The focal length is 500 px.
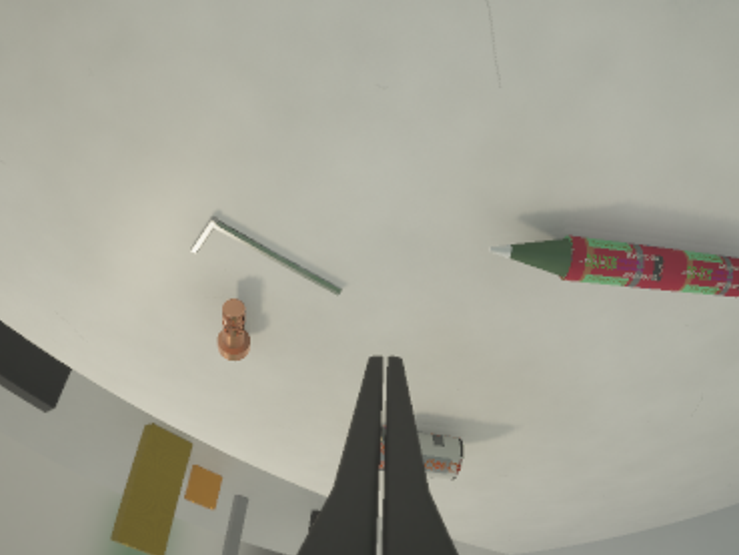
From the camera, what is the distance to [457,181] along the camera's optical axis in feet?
0.602

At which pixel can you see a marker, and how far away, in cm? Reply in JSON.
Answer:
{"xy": [641, 267], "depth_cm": 18.5}

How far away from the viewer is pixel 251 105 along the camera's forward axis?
167 mm

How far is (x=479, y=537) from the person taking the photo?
2.167 ft

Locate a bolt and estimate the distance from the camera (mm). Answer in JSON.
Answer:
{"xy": [233, 331], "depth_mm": 253}

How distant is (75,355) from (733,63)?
43.7cm

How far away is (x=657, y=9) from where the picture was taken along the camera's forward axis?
121 mm

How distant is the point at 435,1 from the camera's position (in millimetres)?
132

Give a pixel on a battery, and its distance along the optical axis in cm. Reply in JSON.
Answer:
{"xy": [435, 455], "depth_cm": 33.8}

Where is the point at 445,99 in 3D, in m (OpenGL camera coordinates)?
(0.025, 0.059, -0.158)

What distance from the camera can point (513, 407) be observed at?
32.0 centimetres

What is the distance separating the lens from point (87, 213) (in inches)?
8.61

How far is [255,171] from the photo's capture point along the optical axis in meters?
0.190

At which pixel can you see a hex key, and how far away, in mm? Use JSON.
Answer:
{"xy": [263, 251], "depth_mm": 220}

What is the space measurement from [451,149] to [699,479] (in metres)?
0.525

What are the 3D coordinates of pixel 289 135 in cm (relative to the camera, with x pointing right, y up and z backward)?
(-2.9, 5.1, -17.5)
